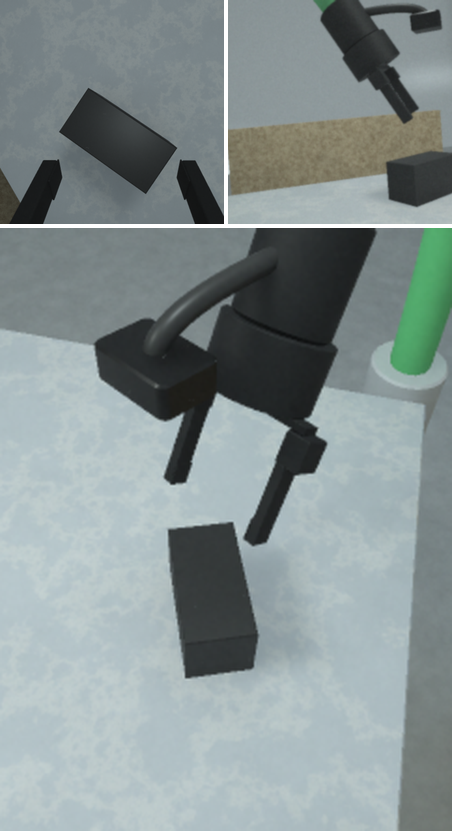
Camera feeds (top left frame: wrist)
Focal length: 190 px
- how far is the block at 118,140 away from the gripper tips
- 6.9 cm
